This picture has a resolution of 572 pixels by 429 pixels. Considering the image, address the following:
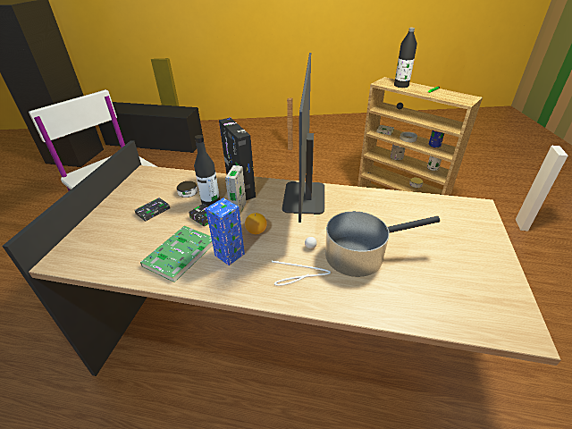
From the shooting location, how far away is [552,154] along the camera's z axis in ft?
6.645

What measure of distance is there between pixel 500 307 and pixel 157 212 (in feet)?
4.015

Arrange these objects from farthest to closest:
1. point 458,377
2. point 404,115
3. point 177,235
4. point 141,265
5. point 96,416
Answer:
1. point 404,115
2. point 458,377
3. point 96,416
4. point 177,235
5. point 141,265

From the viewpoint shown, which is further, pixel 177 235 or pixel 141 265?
pixel 177 235

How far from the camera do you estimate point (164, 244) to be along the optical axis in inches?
48.86

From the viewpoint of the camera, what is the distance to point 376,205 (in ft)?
4.714

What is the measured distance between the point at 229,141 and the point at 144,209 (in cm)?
43.1

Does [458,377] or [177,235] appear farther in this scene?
[458,377]

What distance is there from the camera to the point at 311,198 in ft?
4.759

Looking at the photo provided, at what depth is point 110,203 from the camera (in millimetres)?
1480

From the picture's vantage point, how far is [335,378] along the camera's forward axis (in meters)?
1.554

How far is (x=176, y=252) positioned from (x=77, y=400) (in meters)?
0.881

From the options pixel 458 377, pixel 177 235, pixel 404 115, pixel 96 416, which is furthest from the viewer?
pixel 404 115

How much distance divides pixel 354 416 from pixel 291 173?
1882 mm

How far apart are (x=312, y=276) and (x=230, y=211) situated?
0.335 metres

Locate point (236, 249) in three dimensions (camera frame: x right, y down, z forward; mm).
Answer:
(-165, 117, 1180)

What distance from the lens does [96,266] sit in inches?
46.94

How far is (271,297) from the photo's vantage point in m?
1.078

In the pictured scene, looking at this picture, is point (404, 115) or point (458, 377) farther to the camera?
point (404, 115)

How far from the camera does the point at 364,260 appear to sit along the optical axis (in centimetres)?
108.8

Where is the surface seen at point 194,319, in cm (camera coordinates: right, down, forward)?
(-46.7, 53.6, 180.9)

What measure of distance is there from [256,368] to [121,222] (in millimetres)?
861

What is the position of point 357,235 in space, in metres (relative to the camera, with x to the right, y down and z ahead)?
(0.259, 0.076, 1.276)
